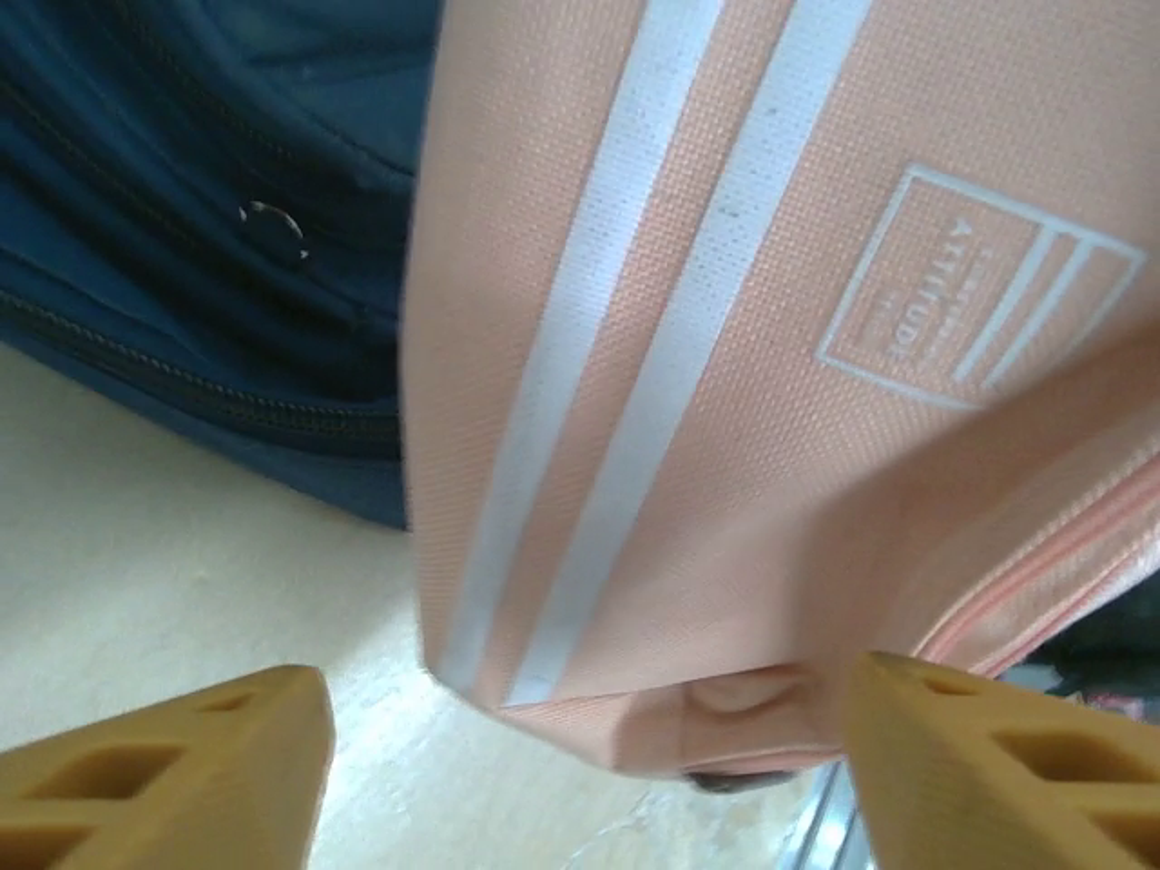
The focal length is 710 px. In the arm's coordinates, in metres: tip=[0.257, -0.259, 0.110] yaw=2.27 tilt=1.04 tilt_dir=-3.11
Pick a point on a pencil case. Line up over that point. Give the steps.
Pencil case: at (725, 363)
Spot straight below the gripper: (504, 692)
Error right in the image ≈ -0.008 m, after correcting for the viewing angle (in raw pixels, the point is right of the landing spot)
Error up in the image ≈ 0.037 m
Image right, in the arm's axes = (cos(yaw), sin(yaw)) = (cos(2.27), sin(2.27)) = (-0.644, 0.765)
Image up, in the arm's axes = (-sin(yaw), cos(yaw)) = (-0.765, -0.644)
Move = error right × image right + error up × image up = -0.008 × (-0.644, 0.765) + 0.037 × (-0.765, -0.644) = (-0.023, -0.030) m
New position = tip + move = (0.257, -0.259) + (-0.023, -0.030) = (0.234, -0.289) m
Length of the move = √((-0.023)² + (-0.030)²) = 0.038 m
Lined up before moving (within 0.02 m)? 0.038 ≥ 0.02, so no
